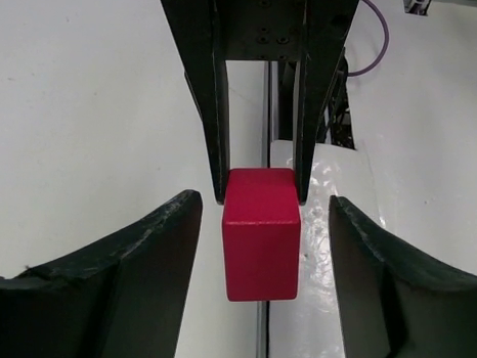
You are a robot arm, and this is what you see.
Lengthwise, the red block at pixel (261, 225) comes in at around 5.6 cm.
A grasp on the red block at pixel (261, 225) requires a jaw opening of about 2.9 cm.
